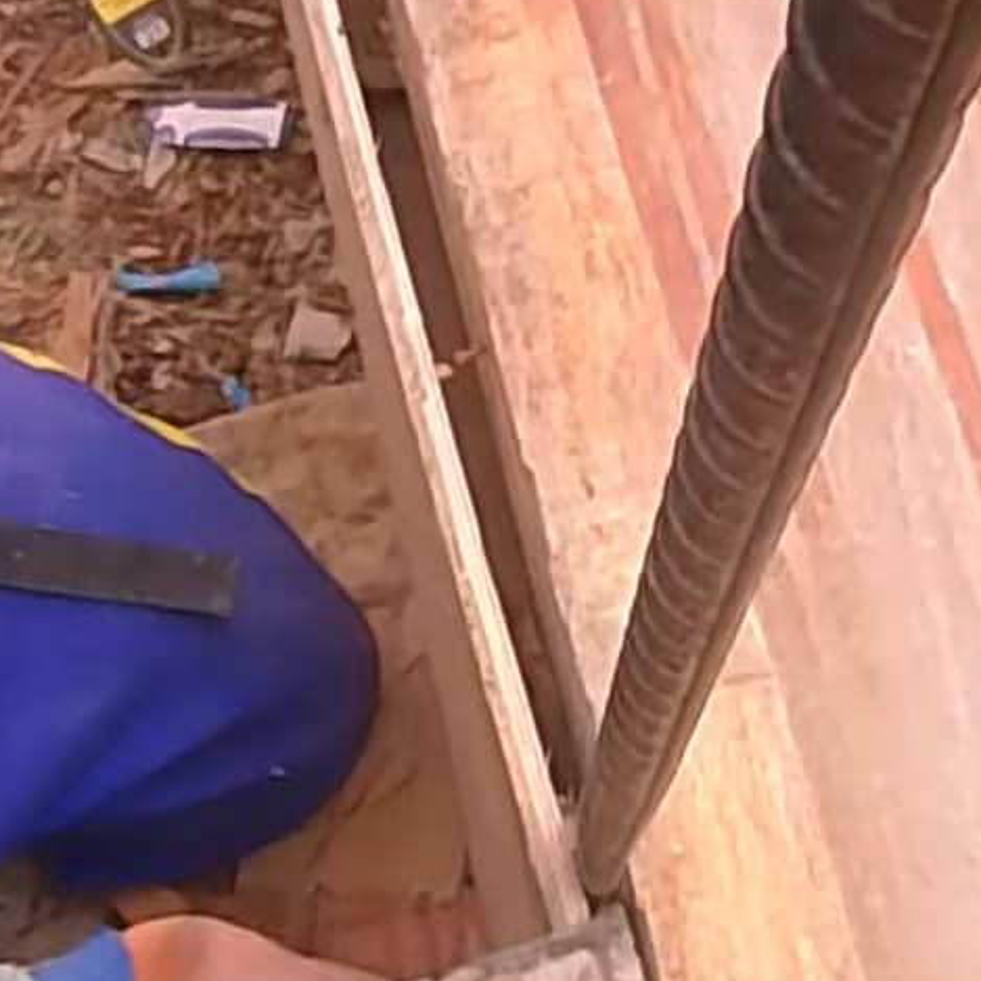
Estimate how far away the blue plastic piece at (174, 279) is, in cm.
83.1
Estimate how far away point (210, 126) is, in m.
0.86
